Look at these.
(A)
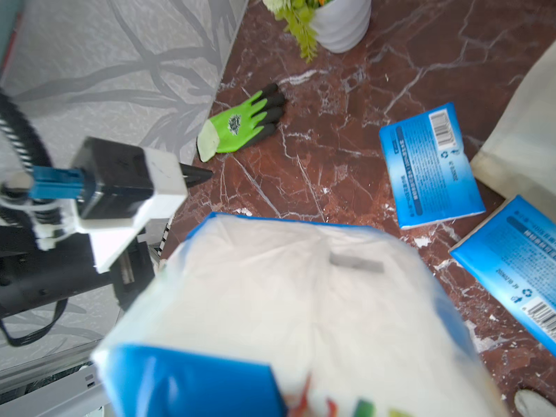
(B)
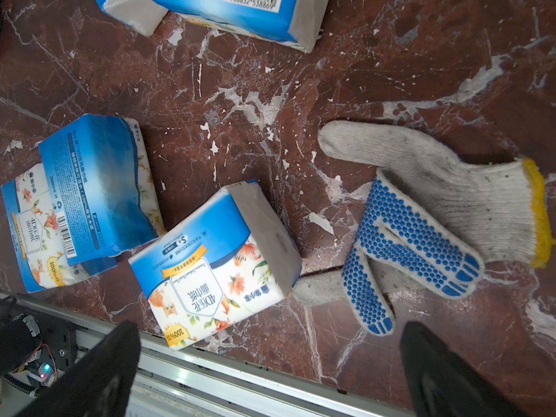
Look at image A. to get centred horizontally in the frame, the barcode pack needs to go left.
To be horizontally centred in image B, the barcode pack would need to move right.
